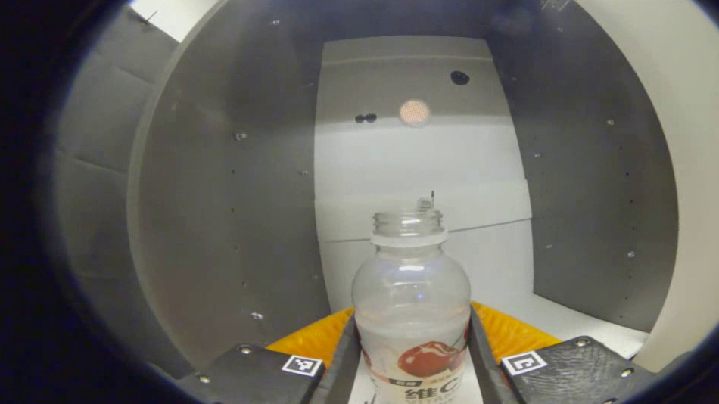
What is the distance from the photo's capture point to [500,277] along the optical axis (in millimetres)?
359

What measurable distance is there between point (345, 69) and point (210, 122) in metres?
0.38

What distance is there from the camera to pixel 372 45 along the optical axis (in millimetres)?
430

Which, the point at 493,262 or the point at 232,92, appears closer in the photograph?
the point at 232,92

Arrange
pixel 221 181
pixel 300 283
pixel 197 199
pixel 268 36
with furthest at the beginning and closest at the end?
pixel 300 283 > pixel 268 36 > pixel 221 181 > pixel 197 199

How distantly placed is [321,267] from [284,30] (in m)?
0.42

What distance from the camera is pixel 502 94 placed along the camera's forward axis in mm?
381

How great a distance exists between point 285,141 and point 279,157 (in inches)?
1.35

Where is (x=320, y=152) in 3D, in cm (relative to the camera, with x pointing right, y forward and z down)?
(-7.2, 42.4, -9.9)

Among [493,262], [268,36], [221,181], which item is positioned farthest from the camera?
[493,262]

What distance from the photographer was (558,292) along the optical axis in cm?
26.4

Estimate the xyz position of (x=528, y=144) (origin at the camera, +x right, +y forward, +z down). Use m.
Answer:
(0.293, 0.336, -0.110)

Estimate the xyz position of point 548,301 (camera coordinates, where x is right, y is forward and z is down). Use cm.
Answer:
(30.7, 28.8, 21.0)

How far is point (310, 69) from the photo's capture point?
0.38 meters

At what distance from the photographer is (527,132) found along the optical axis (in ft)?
1.09

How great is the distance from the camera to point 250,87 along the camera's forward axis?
0.20 meters

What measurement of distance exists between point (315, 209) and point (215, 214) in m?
0.26

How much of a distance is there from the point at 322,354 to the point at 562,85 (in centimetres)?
40.9

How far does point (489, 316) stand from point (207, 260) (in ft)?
0.60

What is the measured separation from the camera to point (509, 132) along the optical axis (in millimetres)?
375

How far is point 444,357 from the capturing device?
9.2 cm

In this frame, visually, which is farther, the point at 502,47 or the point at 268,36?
the point at 502,47
